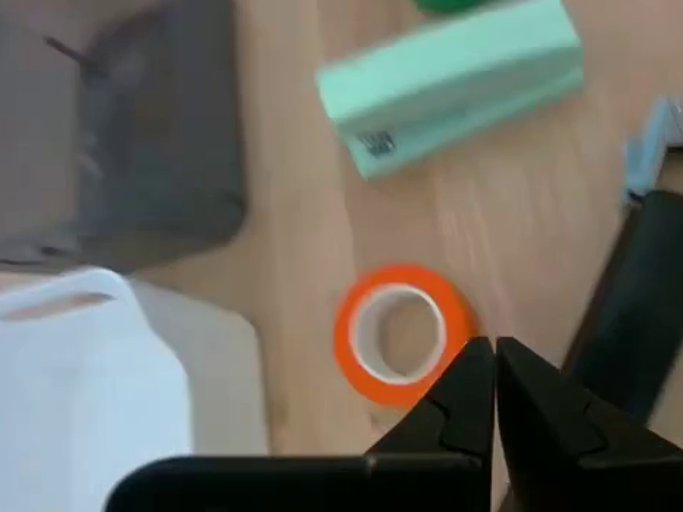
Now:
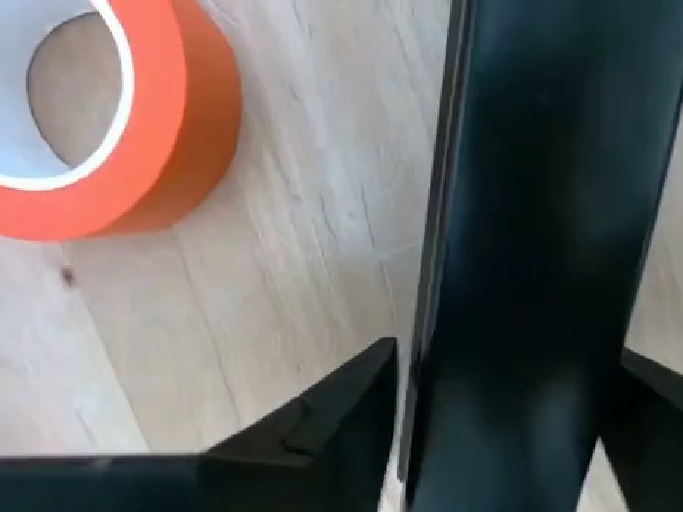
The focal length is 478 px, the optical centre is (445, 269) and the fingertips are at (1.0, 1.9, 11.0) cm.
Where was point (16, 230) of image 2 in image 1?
[368, 394]
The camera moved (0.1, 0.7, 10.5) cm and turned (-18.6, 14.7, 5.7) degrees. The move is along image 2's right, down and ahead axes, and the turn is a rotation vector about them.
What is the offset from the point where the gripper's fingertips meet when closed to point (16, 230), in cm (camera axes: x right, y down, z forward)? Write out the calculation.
Match in image 1: (368, 394)
Lens distortion: small
Without the rotation = (368, 394) rotated by (18.6, -14.7, -5.7) degrees = (244, 252)
Disparity in x = 244 − 16 = 228 px
Pixels from centre = 244 − 445 = -201 px
Depth = (focal length × move right − pixels from centre × move ahead) / disparity = (478 × 0.1 − (-201) × 10.5) / 228 = (47.8 − (-2110.5)) / 228 = 2158.3 / 228 = 9.5 cm
Right of the camera = (x − centre x) × depth / focal length = (16 − 445) × 9.5 / 478 = -8.5 cm
Down from the camera = (y − centre y) × depth / focal length = (230 − 269) × 9.5 / 478 = -0.8 cm
Offset = (right, down, depth) − fingertips = (-8.5, -0.8, 9.5) − (1.0, 1.9, 11.0) = (-9.5, -2.7, -1.5) cm
Would closing now pinch that exact spot? no
